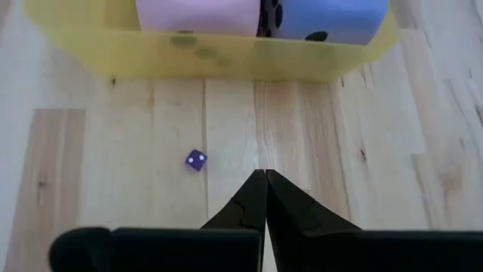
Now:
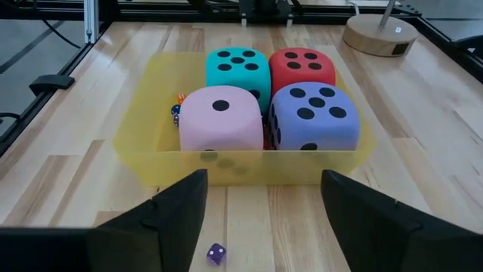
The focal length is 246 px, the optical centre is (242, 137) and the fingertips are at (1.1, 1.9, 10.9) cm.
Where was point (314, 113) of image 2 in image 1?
out of view
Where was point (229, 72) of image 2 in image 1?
out of view
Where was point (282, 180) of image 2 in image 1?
[273, 75]
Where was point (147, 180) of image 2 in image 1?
[95, 67]
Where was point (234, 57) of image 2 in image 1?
out of view
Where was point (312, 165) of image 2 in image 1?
[314, 59]
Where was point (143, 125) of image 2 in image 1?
out of view
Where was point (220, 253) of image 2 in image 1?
[200, 161]
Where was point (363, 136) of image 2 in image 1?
[382, 27]
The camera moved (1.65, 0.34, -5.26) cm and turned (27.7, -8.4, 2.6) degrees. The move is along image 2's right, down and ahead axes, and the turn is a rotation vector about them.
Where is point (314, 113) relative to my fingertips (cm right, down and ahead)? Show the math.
Same point in image 1: out of view, so can't triangulate
Depth by eye ≈ 23.9 cm
Right of the camera = (x − centre x) × depth ÷ focal length = (314 − 242) × 23.9 ÷ 246 = 7.0 cm
Down from the camera = (y − centre y) × depth ÷ focal length = (113 − 137) × 23.9 ÷ 246 = -2.3 cm
Offset = (right, down, depth) − fingertips = (7.0, -2.3, 23.9) − (1.1, 1.9, 10.9) = (5.9, -4.2, 13.0) cm
If I closed now, would that point be between the fingertips? no
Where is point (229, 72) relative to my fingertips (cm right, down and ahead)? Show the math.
Same point in image 1: out of view, so can't triangulate
Depth by eye ≈ 28.9 cm
Right of the camera = (x − centre x) × depth ÷ focal length = (229 − 242) × 28.9 ÷ 246 = -1.5 cm
Down from the camera = (y − centre y) × depth ÷ focal length = (72 − 137) × 28.9 ÷ 246 = -7.6 cm
Offset = (right, down, depth) − fingertips = (-1.5, -7.6, 28.9) − (1.1, 1.9, 10.9) = (-2.6, -9.5, 18.0) cm
If I closed now, would that point be between the fingertips? no
